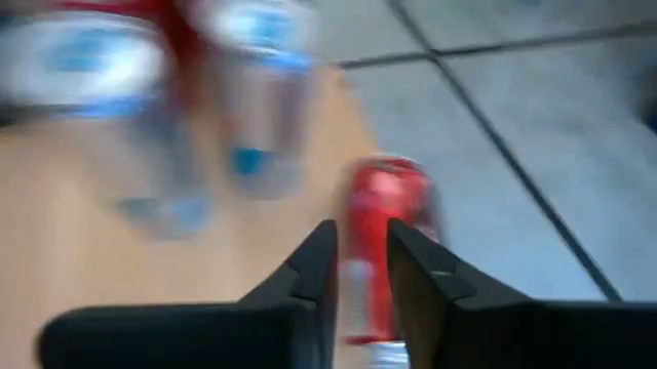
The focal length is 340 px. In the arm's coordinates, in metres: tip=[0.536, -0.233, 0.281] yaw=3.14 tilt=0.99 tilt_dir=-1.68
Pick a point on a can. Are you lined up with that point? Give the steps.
Can: pixel (257, 30)
Spot straight below the gripper: (315, 327)
Error right in the image: about -0.046 m
Error up in the image: about 0.099 m
Image right, in the arm's axes = (cos(yaw), sin(yaw)) = (cos(3.14), sin(3.14)) = (-1.000, 0.002)
Image up, in the arm's axes = (-sin(yaw), cos(yaw)) = (-0.002, -1.000)
Move = error right * image right + error up * image up = -0.046 * (-1.000, 0.002) + 0.099 * (-0.002, -1.000) = (0.046, -0.099) m
Target = tip + move = (0.536, -0.233) + (0.046, -0.099) = (0.582, -0.332) m
Distance to move = sqrt(0.046^2 + (-0.099)^2) = 0.109 m
Lined up (within 0.02 m)? 0.109 >= 0.02, so no
